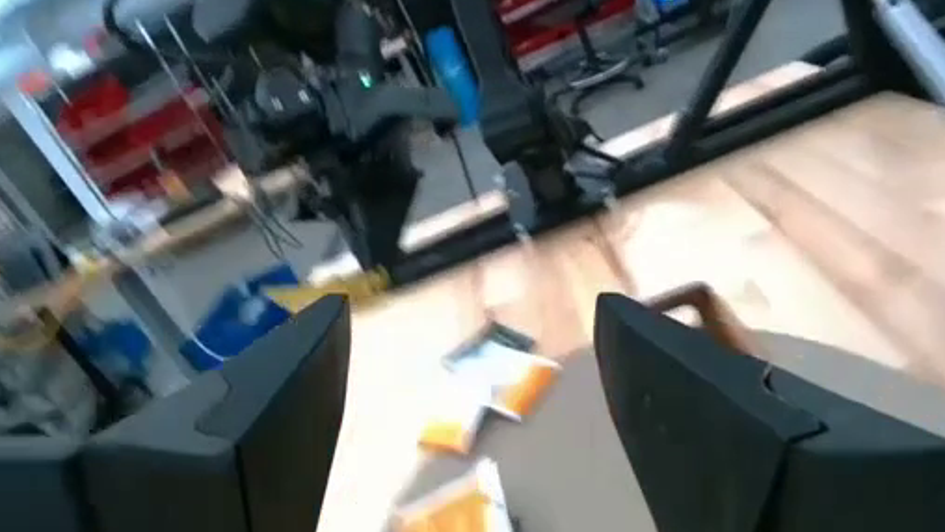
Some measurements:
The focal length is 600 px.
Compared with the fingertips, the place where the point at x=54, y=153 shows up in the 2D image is higher.
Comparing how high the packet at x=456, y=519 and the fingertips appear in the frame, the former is lower.
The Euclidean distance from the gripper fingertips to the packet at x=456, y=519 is 335 mm.
